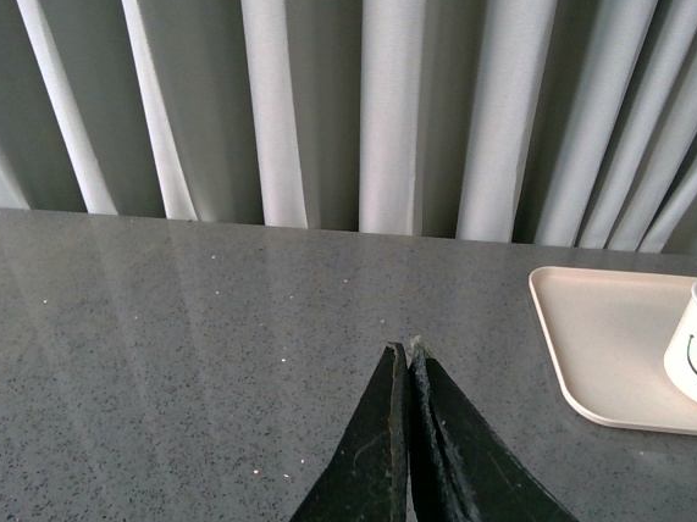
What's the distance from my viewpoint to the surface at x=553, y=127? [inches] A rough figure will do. Roughly 22 in.
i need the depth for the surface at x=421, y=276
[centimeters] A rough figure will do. Approximately 57 cm.
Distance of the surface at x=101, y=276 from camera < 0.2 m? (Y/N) N
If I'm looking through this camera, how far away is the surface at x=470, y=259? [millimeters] 604 mm.
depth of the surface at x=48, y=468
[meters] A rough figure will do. I'd say 0.35 m.
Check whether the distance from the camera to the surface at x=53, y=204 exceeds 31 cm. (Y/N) Y
